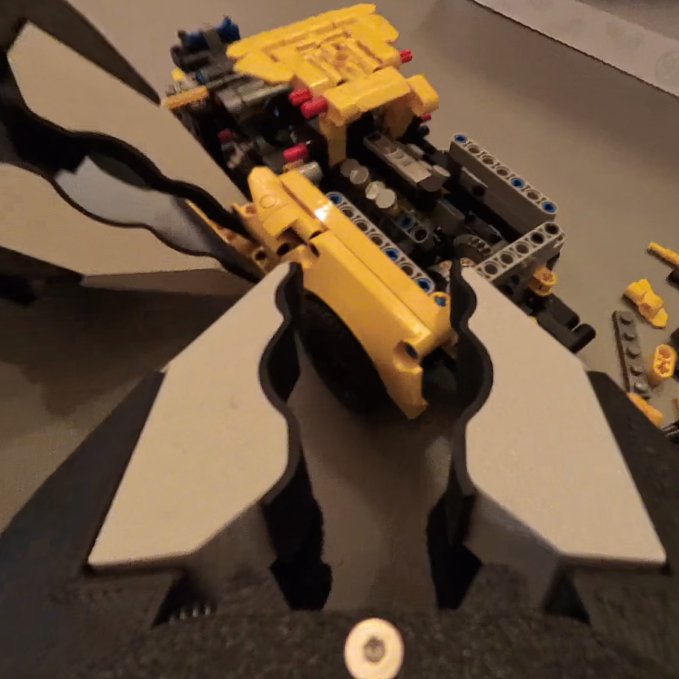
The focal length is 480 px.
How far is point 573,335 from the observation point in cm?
17.6

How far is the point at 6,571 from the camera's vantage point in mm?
66

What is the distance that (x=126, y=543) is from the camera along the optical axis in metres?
0.07

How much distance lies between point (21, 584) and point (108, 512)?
0.01 meters

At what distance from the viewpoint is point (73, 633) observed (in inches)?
2.35

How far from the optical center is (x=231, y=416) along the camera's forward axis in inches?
3.37

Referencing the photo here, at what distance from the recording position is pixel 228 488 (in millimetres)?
74

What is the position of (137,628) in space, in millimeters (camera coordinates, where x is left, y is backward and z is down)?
(22, -59, 33)

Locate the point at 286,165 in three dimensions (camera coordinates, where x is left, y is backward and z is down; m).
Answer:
(0.018, -0.182, -0.067)

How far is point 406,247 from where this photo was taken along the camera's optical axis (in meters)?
0.18

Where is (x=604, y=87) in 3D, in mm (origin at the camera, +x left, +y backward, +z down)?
(-168, -281, -159)

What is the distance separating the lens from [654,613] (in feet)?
0.18

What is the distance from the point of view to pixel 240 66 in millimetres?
177

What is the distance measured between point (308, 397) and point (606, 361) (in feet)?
0.40
